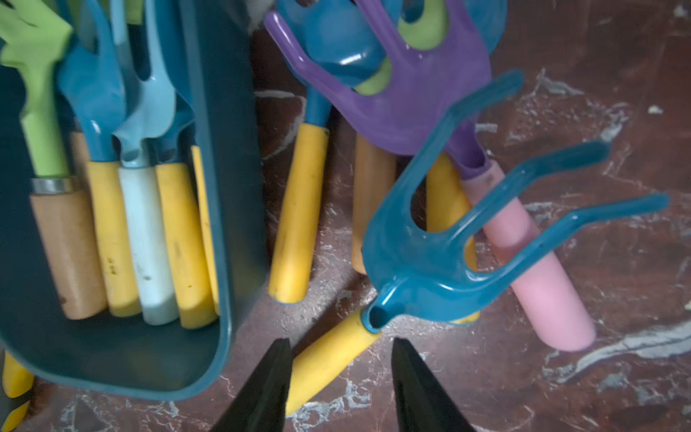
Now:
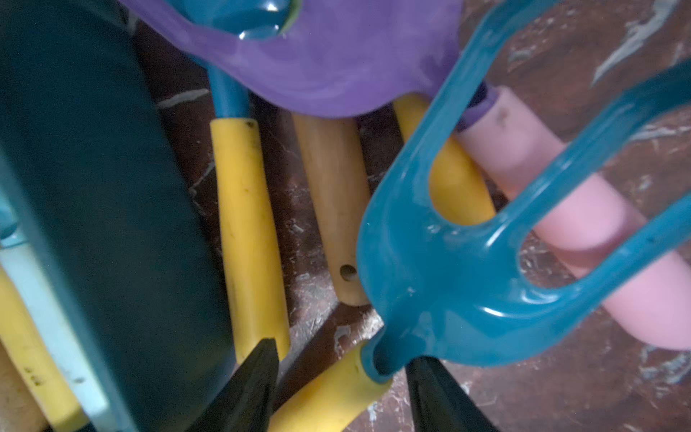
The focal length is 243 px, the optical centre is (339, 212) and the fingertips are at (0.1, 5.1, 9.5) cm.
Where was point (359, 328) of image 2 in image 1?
[358, 295]
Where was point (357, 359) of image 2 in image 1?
[358, 317]
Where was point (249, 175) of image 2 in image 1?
[316, 166]
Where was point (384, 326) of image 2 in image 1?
[378, 295]
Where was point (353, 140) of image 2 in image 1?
[392, 166]
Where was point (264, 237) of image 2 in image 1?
[313, 211]
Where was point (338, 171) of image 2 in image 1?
[378, 183]
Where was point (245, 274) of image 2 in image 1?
[294, 233]
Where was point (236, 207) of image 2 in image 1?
[302, 185]
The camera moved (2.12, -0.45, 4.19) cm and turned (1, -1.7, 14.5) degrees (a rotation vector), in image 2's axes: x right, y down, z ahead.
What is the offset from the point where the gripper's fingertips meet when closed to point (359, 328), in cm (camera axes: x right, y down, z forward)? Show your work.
Same point in image 1: (358, 295)
Lens distortion: small
Corrected for the turn = (358, 295) rotated by (-1, 1.7, -14.5) degrees = (386, 292)
Parallax in y = 292 − 328 = -36 px
Pixels from centre = 292 − 212 = 80 px
Depth = (focal length × move down − pixels from centre × move ahead) / parallax = (243 × (-0.45) − 80 × 4.19) / (-36) = (-109.35 − 335.2) / (-36) = -444.55 / (-36) = 12.3 cm
Right of the camera ≈ 1.0 cm
Down from the camera ≈ 5.5 cm
From the fingertips = (right, down, depth) − fingertips = (1.0, 5.5, 12.3) − (0.1, 5.1, 9.5) = (0.9, 0.4, 2.8) cm
Would the fingertips close on that exact spot? no
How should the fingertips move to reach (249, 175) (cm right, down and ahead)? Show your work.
Same point in image 1: (316, 166)
Lens distortion: small
Corrected for the turn = (316, 166) rotated by (-1, 1.7, -14.5) degrees = (313, 177)
Parallax in x = 313 − 249 = 64 px
Pixels from centre = 313 − 339 = -26 px
Depth = (focal length × move right − pixels from centre × move ahead) / parallax = (243 × 2.12 − (-26) × 4.19) / 64 = (515.16 − (-108.94)) / 64 = 624.1 / 64 = 9.8 cm
Right of the camera = (x − centre x) × depth / focal length = (249 − 339) × 9.8 / 243 = -3.6 cm
Down from the camera = (y − centre y) × depth / focal length = (175 − 212) × 9.8 / 243 = -1.5 cm
From the fingertips = (right, down, depth) − fingertips = (-3.6, -1.5, 9.8) − (0.1, 5.1, 9.5) = (-3.7, -6.6, 0.3) cm
Would the fingertips close on that exact spot? no
